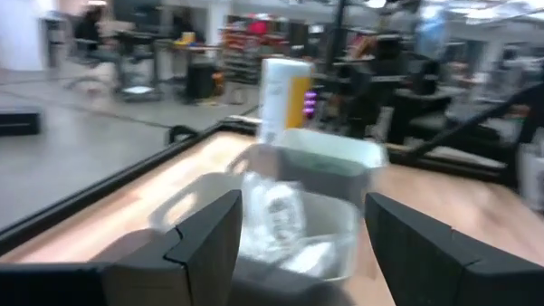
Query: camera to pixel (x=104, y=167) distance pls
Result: ~180.4 centimetres
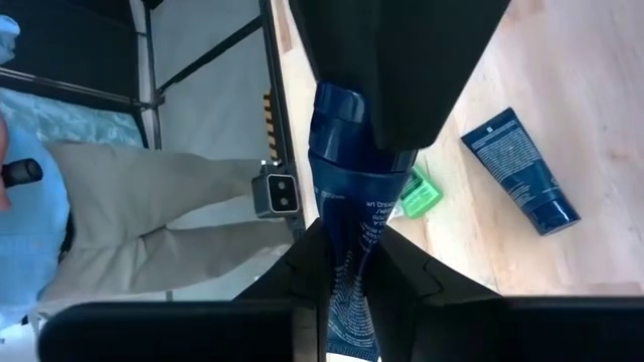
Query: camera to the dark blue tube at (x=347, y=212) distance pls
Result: ~8.1 centimetres
